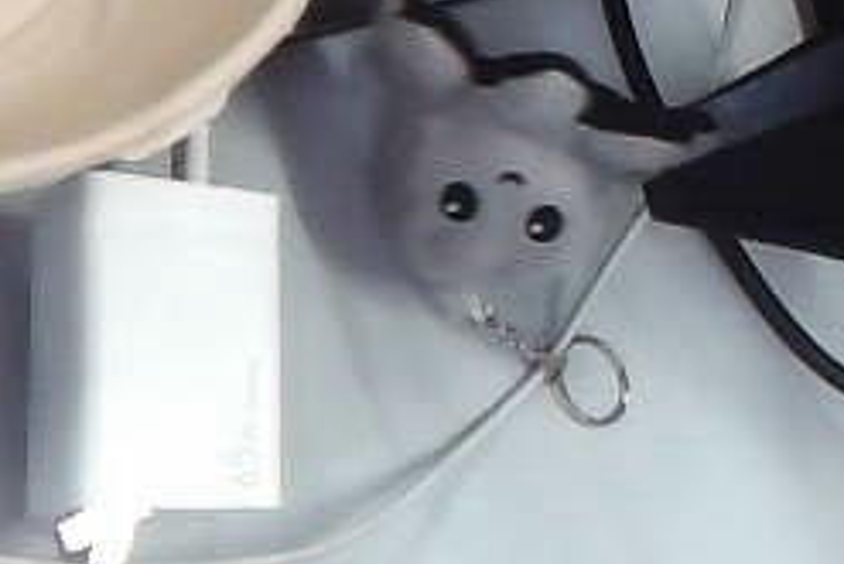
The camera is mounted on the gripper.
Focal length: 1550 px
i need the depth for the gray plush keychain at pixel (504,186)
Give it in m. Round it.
0.38

